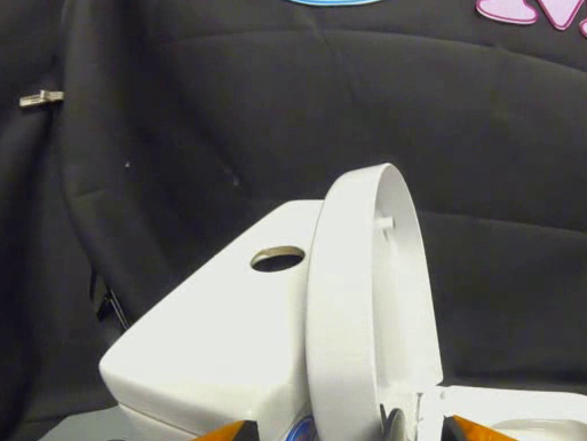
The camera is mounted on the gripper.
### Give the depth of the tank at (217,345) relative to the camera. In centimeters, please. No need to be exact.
Approx. 21 cm.

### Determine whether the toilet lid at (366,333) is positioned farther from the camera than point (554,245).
No.

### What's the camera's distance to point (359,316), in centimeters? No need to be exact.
Approx. 16 cm.

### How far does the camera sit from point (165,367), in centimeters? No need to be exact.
Approx. 19 cm.

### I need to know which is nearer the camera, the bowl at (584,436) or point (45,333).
The bowl at (584,436).

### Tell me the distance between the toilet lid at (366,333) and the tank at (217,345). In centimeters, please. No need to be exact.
Approx. 10 cm.

